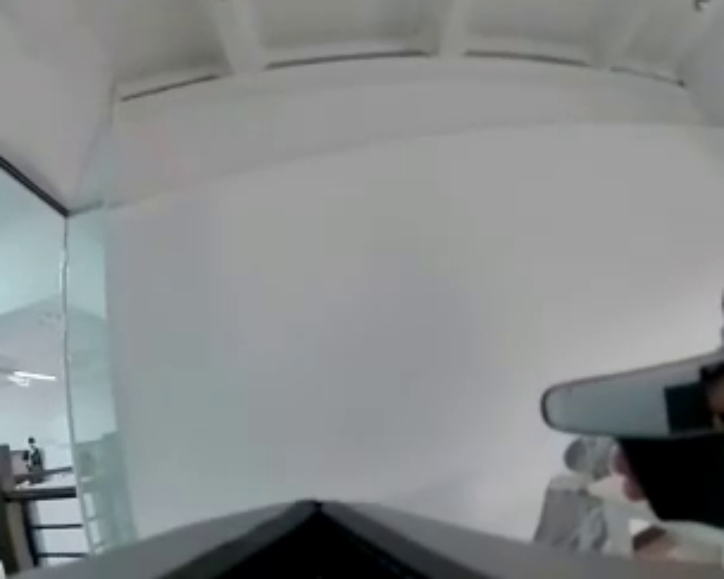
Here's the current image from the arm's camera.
[INFO] the point at x=189, y=36 z-depth (m): 1.97
[INFO] camera depth of the point at x=432, y=208 (m): 1.81
[INFO] the point at x=384, y=415 depth (m): 1.46
[INFO] camera-to-point at x=575, y=41 distance (m): 2.73
[INFO] estimated depth of the point at x=17, y=129 (m): 0.97
